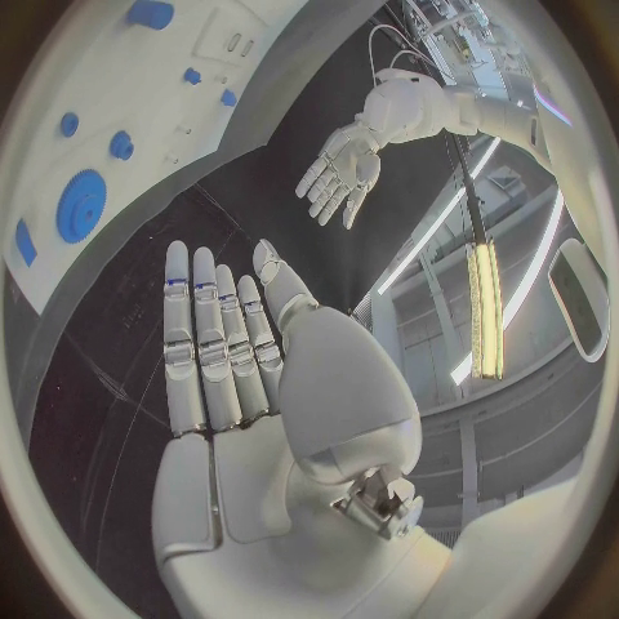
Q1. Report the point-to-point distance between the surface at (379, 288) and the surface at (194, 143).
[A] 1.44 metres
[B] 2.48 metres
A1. [B] 2.48 metres

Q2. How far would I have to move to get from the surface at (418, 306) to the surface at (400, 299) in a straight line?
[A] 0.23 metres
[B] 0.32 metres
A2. [B] 0.32 metres

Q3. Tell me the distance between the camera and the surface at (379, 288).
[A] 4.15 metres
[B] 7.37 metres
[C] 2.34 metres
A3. [C] 2.34 metres

